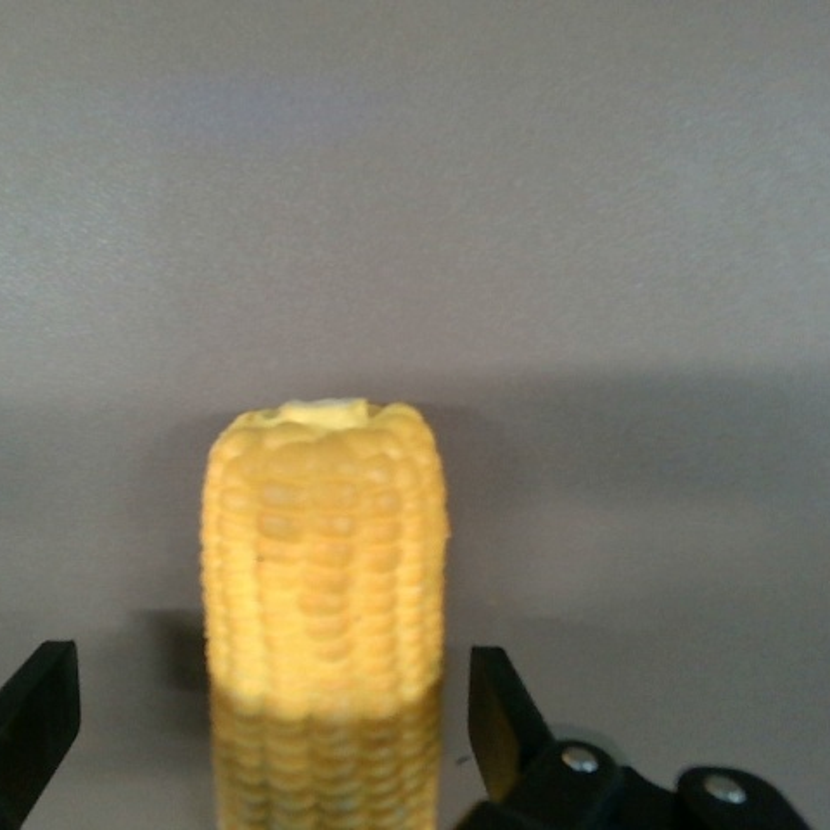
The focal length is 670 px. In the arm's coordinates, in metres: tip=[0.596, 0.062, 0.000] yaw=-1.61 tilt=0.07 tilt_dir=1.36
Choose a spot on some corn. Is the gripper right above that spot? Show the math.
Corn: at (325, 500)
Going straight down, the gripper lands at: (280, 661)
Gap right in the picture ≈ 0.014 m
Gap up in the picture ≈ 0.050 m
Picture right, in the arm's axes = (cos(yaw), sin(yaw)) = (cos(-1.61), sin(-1.61)) = (-0.039, -0.999)
Picture up, in the arm's axes = (-sin(yaw), cos(yaw)) = (0.999, -0.039)
Move = gap right × picture right + gap up × picture up = 0.014 × (-0.039, -0.999) + 0.050 × (0.999, -0.039) = (0.049, -0.016) m
Goal = tip + move = (0.596, 0.062) + (0.049, -0.016) = (0.645, 0.046) m
Distance to move = √(0.049² + (-0.016)²) = 0.052 m
Lined up (within 0.02 m)? 0.052 ≥ 0.02, so no
